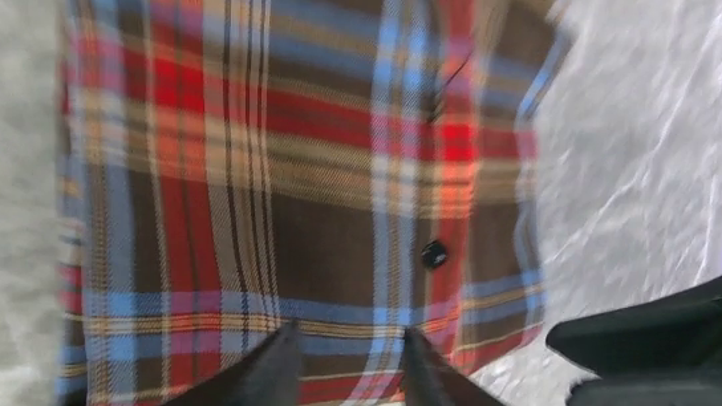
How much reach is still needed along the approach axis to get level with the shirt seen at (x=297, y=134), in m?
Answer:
0.083
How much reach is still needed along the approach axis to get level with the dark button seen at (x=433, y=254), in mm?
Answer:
72
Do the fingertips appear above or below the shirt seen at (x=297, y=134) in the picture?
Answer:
below
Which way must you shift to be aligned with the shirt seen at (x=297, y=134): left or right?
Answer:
left
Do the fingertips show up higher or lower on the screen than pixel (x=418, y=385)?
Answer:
higher
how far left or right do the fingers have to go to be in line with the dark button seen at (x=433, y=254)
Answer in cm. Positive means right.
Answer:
+3.2
